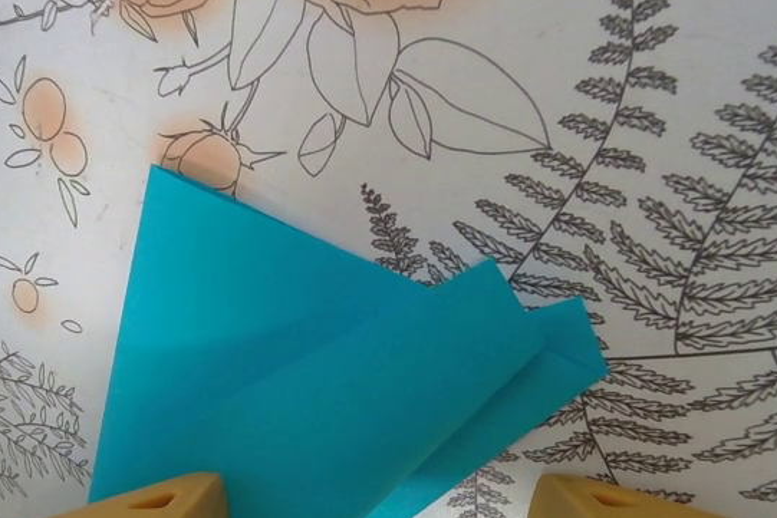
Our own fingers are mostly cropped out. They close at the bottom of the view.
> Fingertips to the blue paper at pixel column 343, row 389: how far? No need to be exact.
2 cm
